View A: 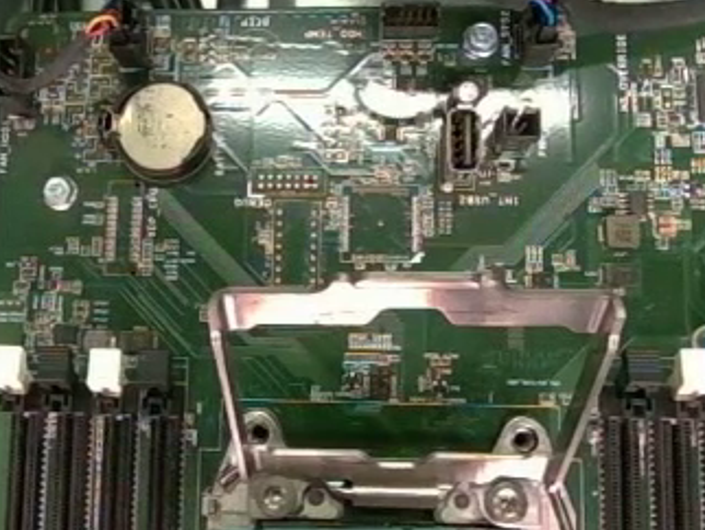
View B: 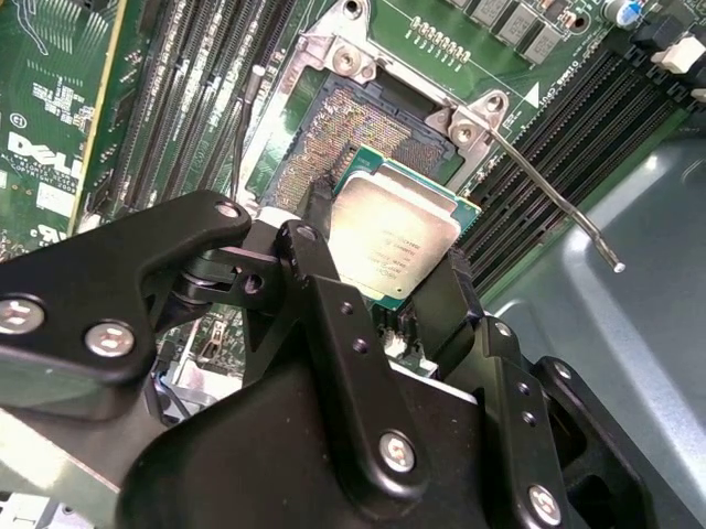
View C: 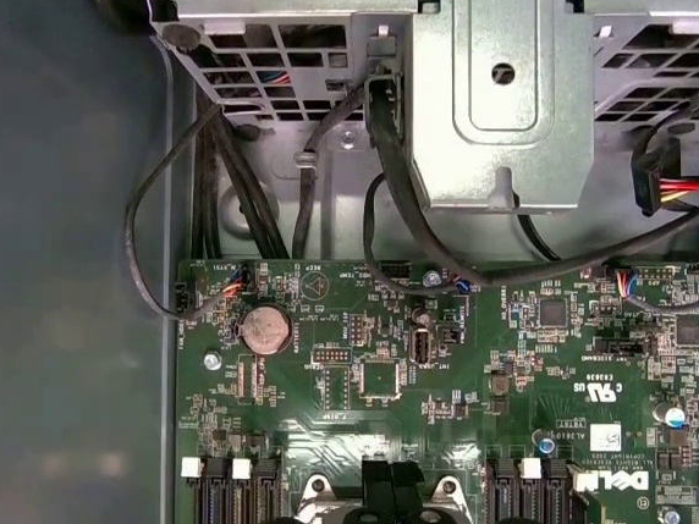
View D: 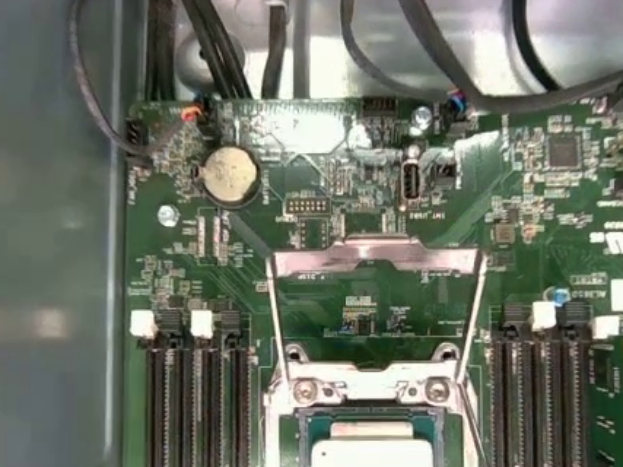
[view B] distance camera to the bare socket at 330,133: 151 mm
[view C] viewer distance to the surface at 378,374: 206 mm
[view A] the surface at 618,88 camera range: 196 mm
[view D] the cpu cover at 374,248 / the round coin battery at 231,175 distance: 78 mm
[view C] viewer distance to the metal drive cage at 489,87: 128 mm
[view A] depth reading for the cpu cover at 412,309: 187 mm
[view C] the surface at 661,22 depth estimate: 135 mm
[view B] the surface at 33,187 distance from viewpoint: 165 mm
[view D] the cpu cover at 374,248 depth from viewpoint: 154 mm
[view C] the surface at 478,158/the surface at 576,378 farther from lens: The surface at 576,378
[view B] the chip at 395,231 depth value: 142 mm
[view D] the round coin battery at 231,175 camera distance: 213 mm
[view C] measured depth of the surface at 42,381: 127 mm
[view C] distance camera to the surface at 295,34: 145 mm
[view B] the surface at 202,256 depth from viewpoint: 99 mm
